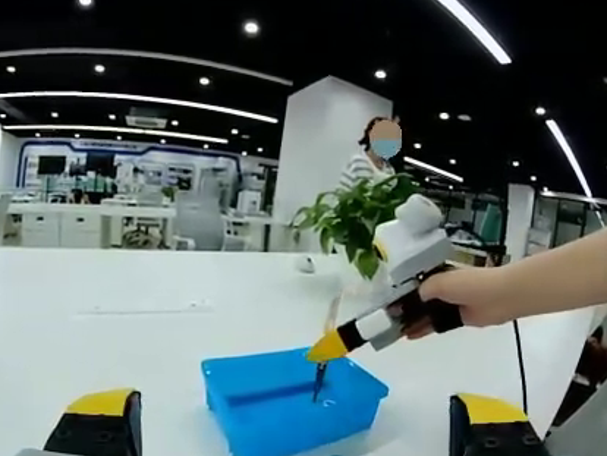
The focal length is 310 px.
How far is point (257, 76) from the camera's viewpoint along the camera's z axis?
3682 millimetres

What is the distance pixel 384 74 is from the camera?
3.158 metres

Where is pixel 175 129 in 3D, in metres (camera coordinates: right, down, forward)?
(-2.144, -1.679, 4.718)

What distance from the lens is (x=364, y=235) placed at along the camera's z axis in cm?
75.8

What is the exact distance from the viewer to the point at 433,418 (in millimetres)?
298

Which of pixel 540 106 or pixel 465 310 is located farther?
pixel 540 106

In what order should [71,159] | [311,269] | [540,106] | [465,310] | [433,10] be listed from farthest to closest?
[71,159] → [540,106] → [433,10] → [311,269] → [465,310]

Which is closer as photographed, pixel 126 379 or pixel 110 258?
pixel 126 379

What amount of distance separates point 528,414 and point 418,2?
2.673 m

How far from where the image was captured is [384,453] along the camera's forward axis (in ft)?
0.787

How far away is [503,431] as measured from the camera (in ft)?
0.207

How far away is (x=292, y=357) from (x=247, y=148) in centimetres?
497.6

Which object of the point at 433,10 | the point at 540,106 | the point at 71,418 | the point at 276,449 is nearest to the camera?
the point at 71,418

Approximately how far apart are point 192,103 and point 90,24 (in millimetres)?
2360

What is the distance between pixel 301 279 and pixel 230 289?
0.259 metres

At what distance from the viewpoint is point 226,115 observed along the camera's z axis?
476.0 centimetres

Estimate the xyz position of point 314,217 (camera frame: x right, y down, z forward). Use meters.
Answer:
(0.030, -0.027, 0.833)

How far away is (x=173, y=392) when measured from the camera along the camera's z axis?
0.300 metres

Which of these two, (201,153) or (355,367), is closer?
(355,367)

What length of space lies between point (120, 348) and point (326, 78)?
3.486 m

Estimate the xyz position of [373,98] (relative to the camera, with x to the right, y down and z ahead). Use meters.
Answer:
(0.830, -1.551, 3.419)

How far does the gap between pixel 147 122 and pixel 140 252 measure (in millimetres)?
4515

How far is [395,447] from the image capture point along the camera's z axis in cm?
24.9
